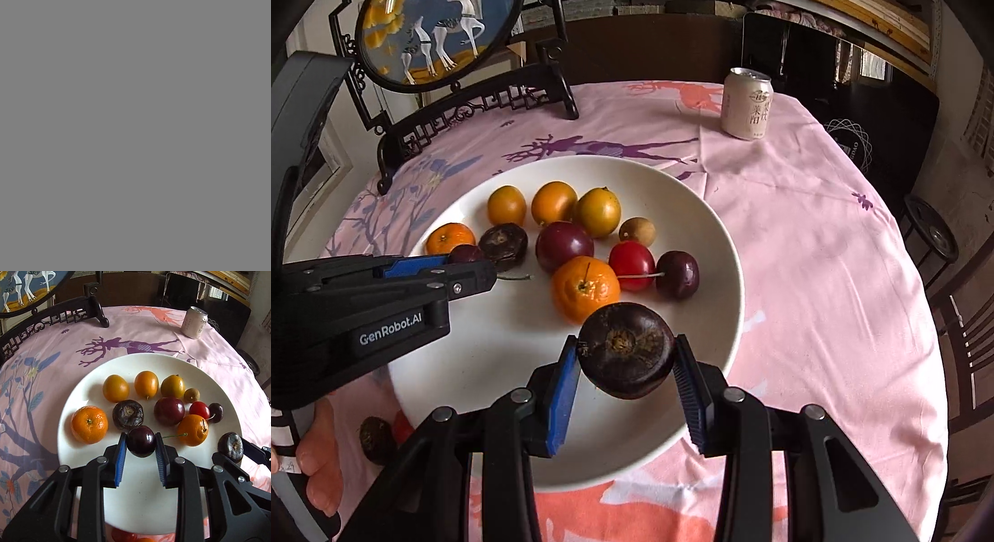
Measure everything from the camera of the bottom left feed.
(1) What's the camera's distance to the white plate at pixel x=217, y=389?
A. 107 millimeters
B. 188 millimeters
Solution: B
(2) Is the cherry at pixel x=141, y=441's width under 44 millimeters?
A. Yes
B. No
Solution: A
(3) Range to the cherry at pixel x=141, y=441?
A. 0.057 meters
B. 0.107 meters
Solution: B
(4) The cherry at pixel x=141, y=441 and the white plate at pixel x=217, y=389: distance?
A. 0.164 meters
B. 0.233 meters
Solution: A
